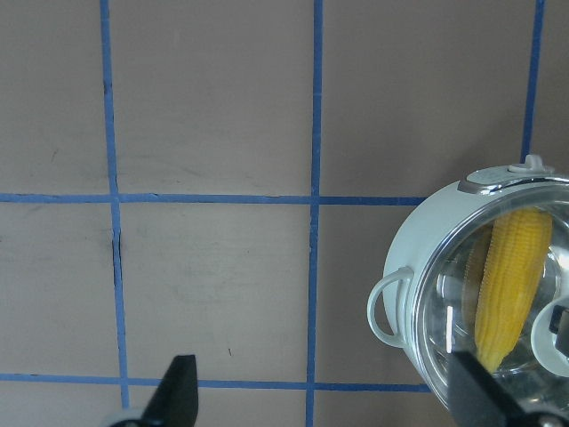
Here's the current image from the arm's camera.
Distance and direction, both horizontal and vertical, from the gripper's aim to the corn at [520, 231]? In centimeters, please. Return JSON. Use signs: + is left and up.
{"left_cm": -21.0, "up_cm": 1.7}
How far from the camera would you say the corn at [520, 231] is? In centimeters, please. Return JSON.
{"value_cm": 39.1}
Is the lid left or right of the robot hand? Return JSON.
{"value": "right"}
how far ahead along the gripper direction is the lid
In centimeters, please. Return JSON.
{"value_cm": 24.6}
